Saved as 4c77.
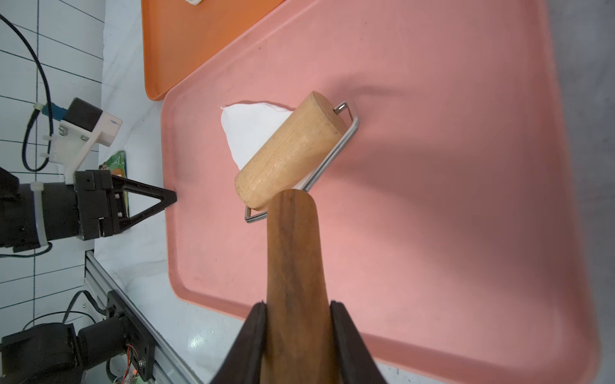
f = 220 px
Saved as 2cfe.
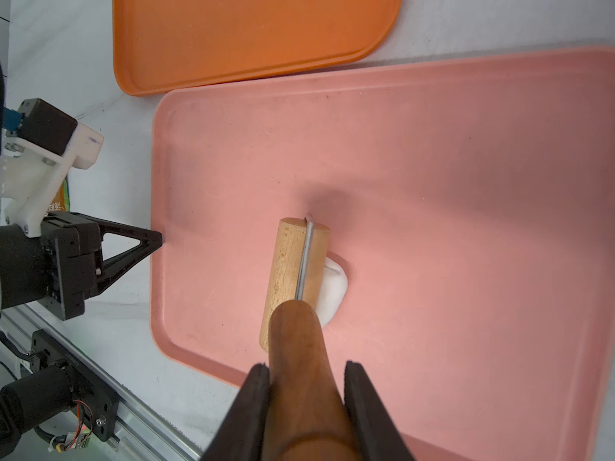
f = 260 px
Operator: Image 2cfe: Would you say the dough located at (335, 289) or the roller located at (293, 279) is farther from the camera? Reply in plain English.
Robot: It would be the dough.
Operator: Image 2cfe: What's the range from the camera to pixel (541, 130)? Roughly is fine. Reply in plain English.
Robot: It's about 6 inches away.
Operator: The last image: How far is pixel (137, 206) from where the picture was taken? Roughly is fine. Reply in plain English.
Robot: 12 inches, roughly.
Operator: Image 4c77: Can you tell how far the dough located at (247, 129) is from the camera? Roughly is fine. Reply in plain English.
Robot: Around 9 inches.
